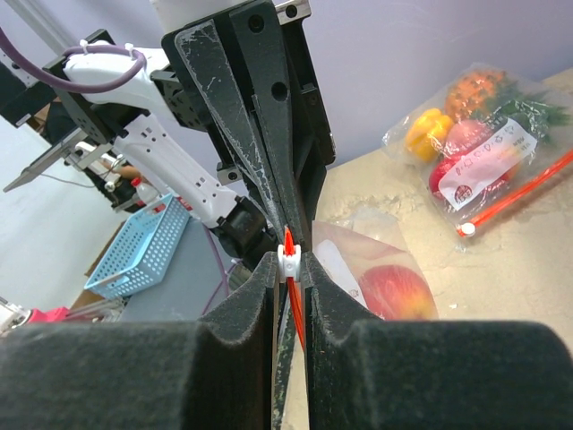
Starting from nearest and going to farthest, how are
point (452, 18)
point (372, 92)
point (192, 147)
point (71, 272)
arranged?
point (452, 18) → point (372, 92) → point (192, 147) → point (71, 272)

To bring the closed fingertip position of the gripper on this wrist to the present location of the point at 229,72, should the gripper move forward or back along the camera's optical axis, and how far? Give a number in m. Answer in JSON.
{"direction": "forward", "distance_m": 0.023}

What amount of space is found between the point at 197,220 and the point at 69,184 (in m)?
2.47

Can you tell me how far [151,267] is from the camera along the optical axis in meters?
0.85

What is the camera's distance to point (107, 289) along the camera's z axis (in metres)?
0.90

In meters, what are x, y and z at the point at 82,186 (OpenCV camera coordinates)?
(-1.788, -0.281, 2.971)

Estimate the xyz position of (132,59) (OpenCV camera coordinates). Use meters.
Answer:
(-0.173, -0.173, 0.375)

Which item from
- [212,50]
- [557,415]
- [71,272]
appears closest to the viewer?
[557,415]

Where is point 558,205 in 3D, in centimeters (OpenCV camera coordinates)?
(32.7, -1.7, 42.7)

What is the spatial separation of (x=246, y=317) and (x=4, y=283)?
298.2 centimetres

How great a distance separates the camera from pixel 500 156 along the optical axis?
0.46 meters

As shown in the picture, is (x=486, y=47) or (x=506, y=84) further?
(x=486, y=47)

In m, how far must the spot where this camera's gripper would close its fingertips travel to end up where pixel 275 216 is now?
0.03

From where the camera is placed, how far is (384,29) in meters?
0.62

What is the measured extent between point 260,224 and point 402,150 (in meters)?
0.27

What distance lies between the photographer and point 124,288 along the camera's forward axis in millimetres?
888

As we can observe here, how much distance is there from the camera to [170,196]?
3.389ft

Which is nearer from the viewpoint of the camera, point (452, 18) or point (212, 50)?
point (212, 50)

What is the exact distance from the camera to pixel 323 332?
65 mm

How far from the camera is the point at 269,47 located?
16.8 centimetres

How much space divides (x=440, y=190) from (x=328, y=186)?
29.5 centimetres

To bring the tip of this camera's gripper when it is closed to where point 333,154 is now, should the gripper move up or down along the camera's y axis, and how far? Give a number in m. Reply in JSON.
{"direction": "up", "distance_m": 0.058}

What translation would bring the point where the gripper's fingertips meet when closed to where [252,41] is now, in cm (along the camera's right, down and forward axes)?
(-1.8, -10.1, 1.8)

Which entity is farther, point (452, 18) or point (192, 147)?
point (192, 147)

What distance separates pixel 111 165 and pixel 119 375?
6.253ft

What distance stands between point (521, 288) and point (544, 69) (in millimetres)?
468

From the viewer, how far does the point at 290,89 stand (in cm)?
19.1
